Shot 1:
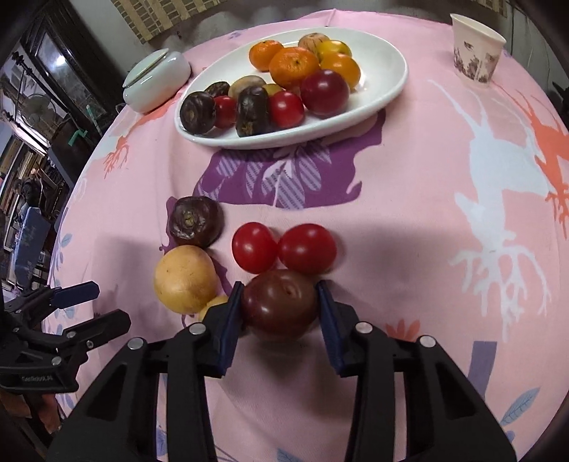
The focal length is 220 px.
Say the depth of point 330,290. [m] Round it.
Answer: around 0.12 m
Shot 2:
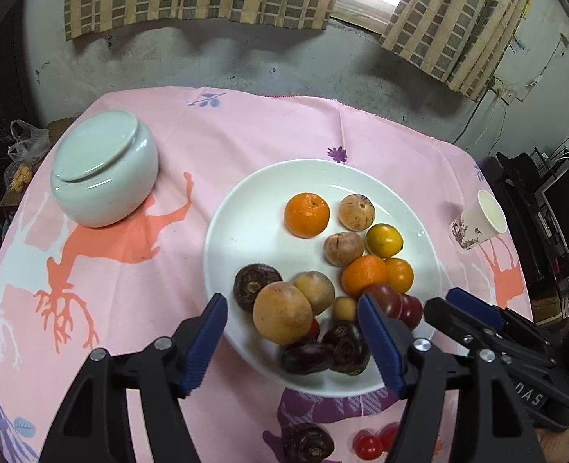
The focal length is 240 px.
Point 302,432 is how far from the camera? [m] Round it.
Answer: around 0.15 m
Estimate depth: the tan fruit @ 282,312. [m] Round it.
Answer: around 0.15 m
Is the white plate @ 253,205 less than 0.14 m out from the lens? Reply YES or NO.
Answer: NO
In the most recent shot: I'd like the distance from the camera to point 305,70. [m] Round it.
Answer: around 0.71 m
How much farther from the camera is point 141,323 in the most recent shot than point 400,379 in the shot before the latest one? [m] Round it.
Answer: 0.09 m
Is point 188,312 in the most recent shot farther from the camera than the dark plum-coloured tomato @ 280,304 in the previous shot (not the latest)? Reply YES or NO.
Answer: YES
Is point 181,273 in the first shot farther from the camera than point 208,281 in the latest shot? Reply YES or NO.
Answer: NO
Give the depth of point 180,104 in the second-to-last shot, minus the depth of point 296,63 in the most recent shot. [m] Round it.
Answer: -0.48 m
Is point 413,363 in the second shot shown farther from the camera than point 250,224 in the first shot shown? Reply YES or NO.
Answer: NO
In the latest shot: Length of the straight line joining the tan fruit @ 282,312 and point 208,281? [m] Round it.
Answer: around 0.07 m
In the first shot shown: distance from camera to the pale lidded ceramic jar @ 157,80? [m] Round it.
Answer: around 0.25 m
